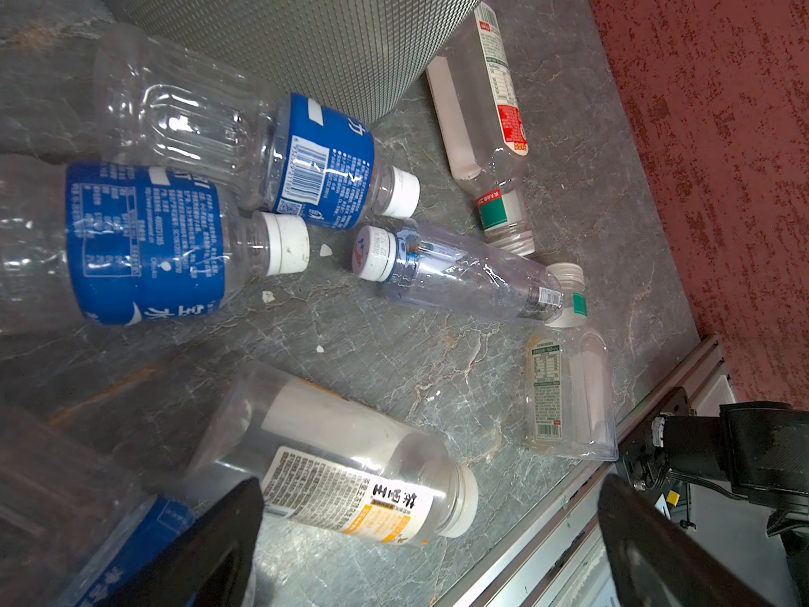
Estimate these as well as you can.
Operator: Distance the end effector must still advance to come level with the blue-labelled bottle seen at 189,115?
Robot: about 10.7 cm
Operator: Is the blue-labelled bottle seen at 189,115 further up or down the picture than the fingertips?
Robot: up
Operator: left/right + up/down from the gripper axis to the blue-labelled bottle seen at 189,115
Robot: 10.3 cm left, then 8.9 cm up
